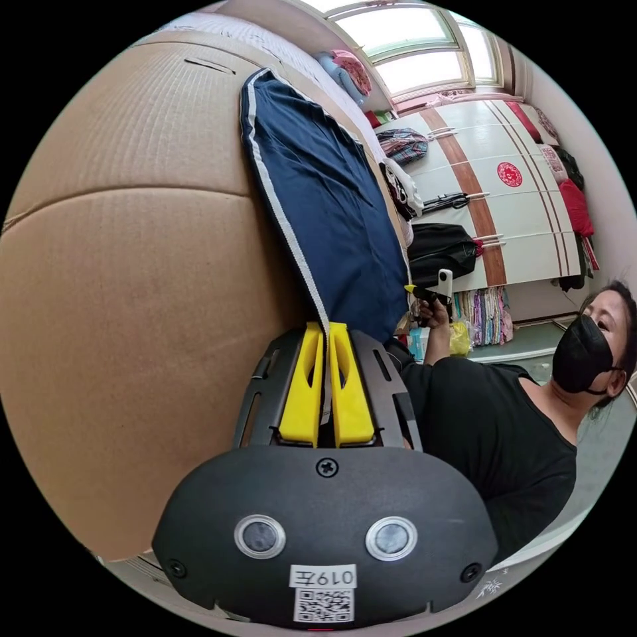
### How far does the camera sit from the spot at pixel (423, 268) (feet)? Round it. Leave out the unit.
7

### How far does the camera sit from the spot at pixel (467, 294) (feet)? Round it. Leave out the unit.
7

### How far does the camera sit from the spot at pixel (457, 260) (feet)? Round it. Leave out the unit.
6

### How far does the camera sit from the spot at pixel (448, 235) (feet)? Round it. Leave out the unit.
6

